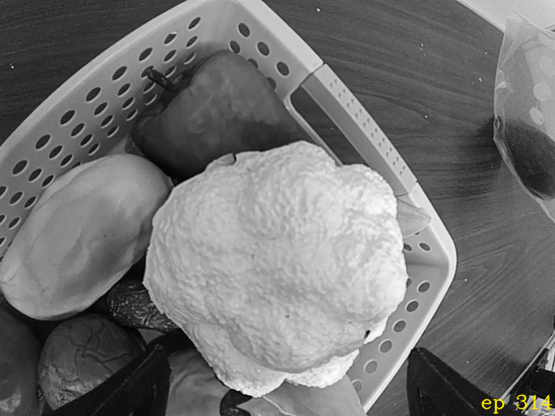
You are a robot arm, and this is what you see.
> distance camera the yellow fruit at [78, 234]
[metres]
about 0.109m
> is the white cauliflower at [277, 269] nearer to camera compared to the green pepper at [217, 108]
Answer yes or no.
yes
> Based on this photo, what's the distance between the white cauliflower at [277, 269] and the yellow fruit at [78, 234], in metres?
about 0.095m
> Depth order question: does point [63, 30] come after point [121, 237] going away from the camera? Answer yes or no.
yes
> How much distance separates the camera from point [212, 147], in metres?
about 0.121m
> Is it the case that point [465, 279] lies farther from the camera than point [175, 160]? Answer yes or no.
yes
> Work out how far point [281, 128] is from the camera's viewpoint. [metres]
about 0.135m
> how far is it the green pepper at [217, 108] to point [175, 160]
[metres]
about 0.031m
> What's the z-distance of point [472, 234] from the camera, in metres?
about 0.299m
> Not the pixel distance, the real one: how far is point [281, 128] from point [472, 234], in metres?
about 0.286m
